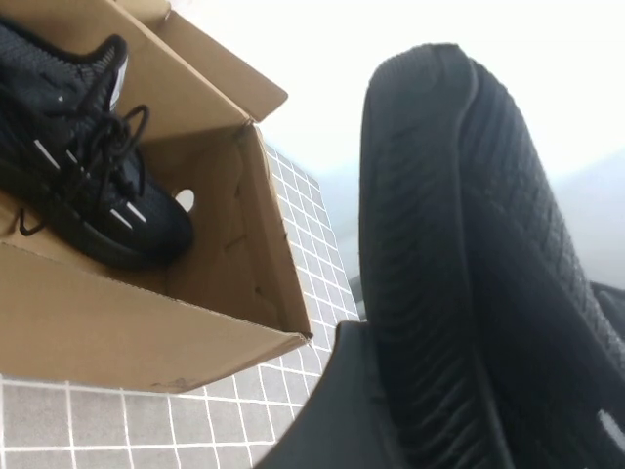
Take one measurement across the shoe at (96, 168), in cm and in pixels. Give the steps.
Actual size ≈ 14.8 cm
Edges: (96, 50), (96, 259)
Apparent size = 259 − 50 = 209 px
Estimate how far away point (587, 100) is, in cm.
102.7
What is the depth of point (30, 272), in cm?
24.8
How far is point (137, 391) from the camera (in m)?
0.442
